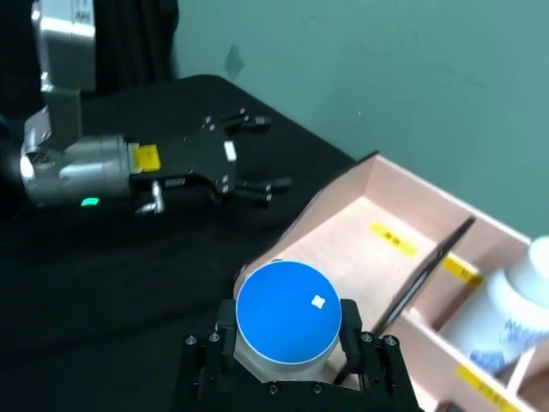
Question: For this image, is the flat blue lid less than 0.062 m away from the camera? (Use "NOT_FOUND" if it's out of view.)
Answer: No

